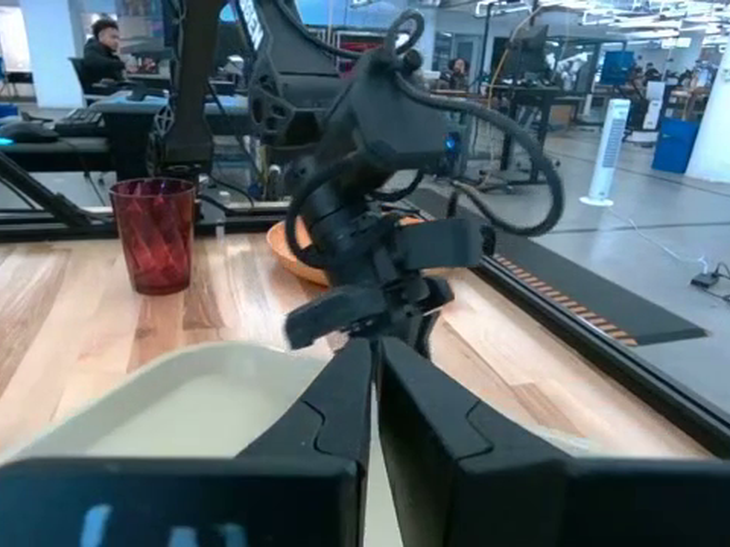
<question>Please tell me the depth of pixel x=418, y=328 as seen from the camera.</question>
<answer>0.34m</answer>
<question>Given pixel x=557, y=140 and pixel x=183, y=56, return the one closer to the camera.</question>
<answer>pixel x=183, y=56</answer>
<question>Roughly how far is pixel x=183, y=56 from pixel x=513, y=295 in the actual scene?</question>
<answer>0.47m</answer>
